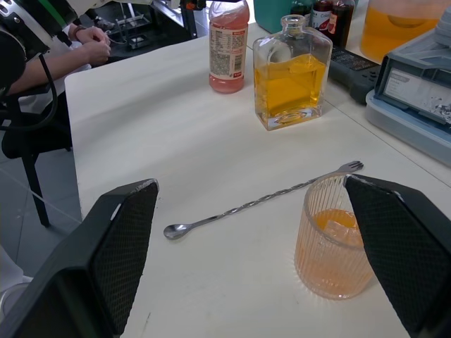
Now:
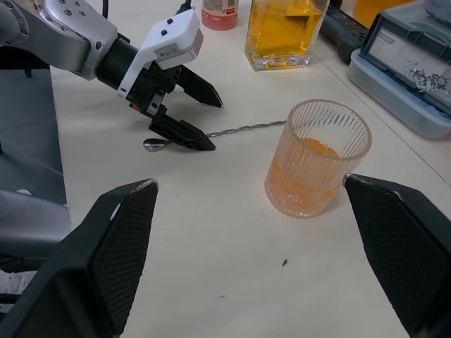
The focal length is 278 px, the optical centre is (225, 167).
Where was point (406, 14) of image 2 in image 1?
[416, 50]
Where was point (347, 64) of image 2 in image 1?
[364, 106]
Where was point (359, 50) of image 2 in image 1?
[373, 92]
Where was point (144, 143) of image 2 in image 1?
[165, 232]
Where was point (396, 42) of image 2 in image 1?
[411, 80]
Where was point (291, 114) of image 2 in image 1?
[308, 197]
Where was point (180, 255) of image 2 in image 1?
out of view
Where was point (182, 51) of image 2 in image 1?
moved
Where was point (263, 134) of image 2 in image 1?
[286, 201]
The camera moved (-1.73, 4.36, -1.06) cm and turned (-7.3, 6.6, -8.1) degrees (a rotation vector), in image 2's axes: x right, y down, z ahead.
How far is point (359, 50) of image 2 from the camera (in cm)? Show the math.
In image 1: (373, 92)
Lens distortion: small
Corrected for the turn = (373, 92) rotated by (7.3, -6.6, 8.1) degrees = (350, 77)
Parallax in y = 77 - 50 = 27 px
Pixels from centre = 77 - 167 = -90 px
Depth = (focal length × move down - pixels from centre × move ahead) / parallax = (278 × 4.36 - (-90) × (-1.06)) / 27 = (1212.08 - 95.4) / 27 = 1116.68 / 27 = 41.4 cm
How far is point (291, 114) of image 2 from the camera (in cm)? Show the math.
In image 1: (308, 197)
Lens distortion: small
Corrected for the turn = (308, 197) rotated by (7.3, -6.6, 8.1) degrees = (271, 170)
Parallax in y = 170 - 114 = 56 px
Pixels from centre = 170 - 167 = 3 px
Depth = (focal length × move down - pixels from centre × move ahead) / parallax = (278 × 4.36 - 3 × (-1.06)) / 56 = (1212.08 - (-3.18)) / 56 = 1215.26 / 56 = 21.7 cm
